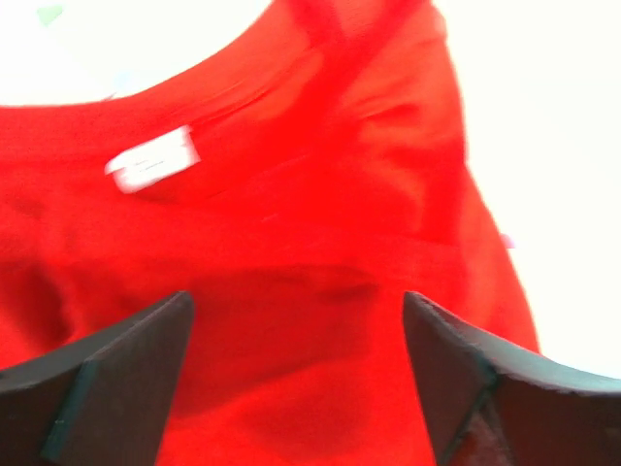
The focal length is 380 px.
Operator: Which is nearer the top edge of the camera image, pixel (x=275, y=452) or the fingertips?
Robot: The fingertips
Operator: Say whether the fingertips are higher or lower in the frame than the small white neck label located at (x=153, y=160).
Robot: Lower
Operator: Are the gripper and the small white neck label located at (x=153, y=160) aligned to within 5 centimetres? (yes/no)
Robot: No
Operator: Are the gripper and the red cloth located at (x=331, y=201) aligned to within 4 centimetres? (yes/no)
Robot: Yes
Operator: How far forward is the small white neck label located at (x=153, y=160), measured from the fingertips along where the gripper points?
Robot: Roughly 0.043 metres
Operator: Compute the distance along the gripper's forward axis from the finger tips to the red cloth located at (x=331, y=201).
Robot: Roughly 0.045 metres
